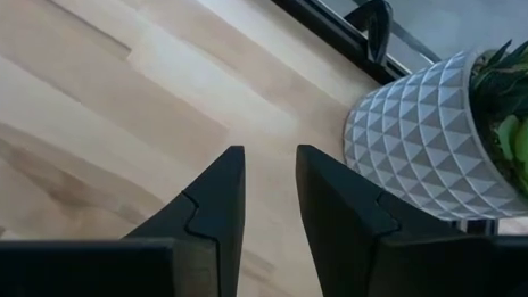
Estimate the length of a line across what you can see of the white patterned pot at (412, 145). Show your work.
Actual size ≈ 11.9 cm
Edges: (400, 78), (452, 218)
Size in the image = sqrt((452 - 400)^2 + (218 - 78)^2) = 149 px
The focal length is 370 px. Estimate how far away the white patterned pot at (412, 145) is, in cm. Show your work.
Depth = focal length * actual size / size in the image = 370 * 11.9 / 149 = 29.6 cm
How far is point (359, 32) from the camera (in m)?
0.39
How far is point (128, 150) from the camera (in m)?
0.27
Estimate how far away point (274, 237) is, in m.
0.30
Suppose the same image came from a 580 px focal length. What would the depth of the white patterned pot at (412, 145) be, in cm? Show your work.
Depth = focal length * actual size / size in the image = 580 * 11.9 / 149 = 46.3 cm
